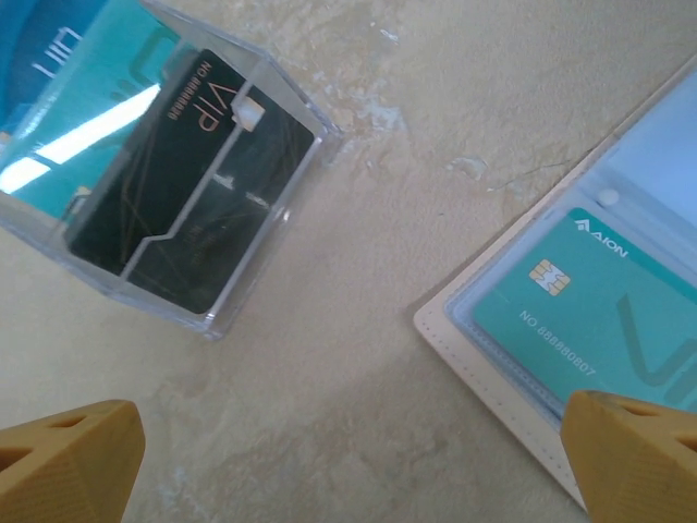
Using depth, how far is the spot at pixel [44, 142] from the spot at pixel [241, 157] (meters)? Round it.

0.07 meters.

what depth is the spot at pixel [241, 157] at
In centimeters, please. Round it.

17 centimeters.

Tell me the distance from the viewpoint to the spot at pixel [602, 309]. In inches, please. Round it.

5 inches.

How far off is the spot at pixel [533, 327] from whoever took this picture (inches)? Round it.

6 inches.

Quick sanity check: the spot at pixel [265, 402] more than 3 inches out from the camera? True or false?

True.

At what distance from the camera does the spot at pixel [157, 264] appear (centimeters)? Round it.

16 centimeters.

